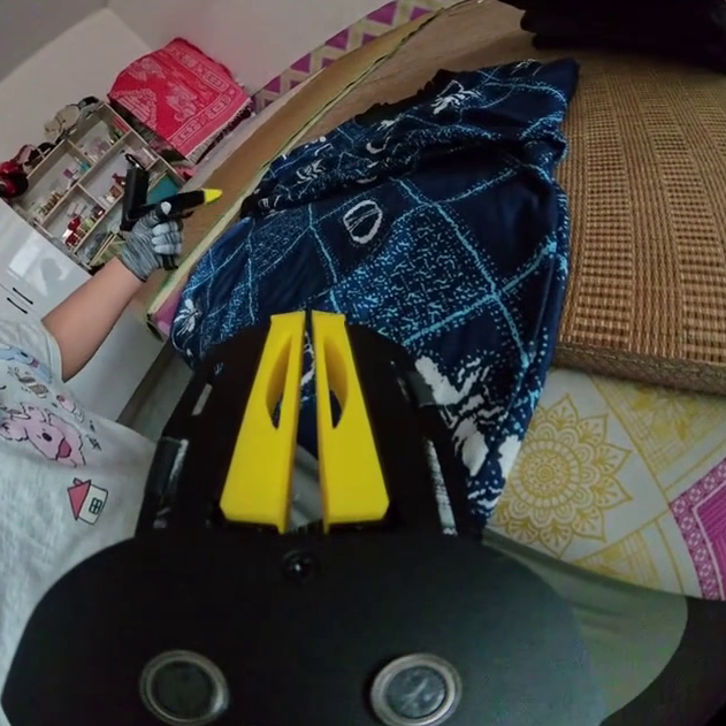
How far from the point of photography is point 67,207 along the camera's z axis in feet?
6.34

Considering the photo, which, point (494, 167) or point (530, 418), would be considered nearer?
point (530, 418)

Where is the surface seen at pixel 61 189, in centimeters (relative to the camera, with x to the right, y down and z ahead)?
(-272.6, -151.9, 184.6)

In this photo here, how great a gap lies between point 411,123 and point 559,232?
0.30 metres

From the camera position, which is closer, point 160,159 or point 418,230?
point 418,230

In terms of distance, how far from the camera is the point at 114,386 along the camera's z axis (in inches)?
85.93

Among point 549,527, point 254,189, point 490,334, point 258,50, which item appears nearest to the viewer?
point 549,527

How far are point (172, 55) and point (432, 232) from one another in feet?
11.64

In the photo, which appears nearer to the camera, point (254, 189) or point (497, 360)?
point (497, 360)

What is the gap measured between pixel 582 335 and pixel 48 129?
373.7cm

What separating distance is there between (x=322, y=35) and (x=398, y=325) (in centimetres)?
271.3

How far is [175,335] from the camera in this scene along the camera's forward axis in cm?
58.9

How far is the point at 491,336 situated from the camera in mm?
236

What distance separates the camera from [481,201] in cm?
28.9

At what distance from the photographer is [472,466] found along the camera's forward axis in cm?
19.9

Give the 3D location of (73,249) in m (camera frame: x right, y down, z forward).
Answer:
(-2.558, -0.945, 2.023)

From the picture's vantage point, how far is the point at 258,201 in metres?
0.65

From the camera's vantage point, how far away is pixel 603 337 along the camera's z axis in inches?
7.53

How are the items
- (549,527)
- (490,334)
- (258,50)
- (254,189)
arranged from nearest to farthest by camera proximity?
(549,527)
(490,334)
(254,189)
(258,50)

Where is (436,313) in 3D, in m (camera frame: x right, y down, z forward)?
(0.064, -0.041, 0.276)

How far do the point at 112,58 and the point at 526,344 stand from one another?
401.7 centimetres

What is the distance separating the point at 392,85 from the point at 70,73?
3.42m

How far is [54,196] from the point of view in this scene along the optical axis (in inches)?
70.25
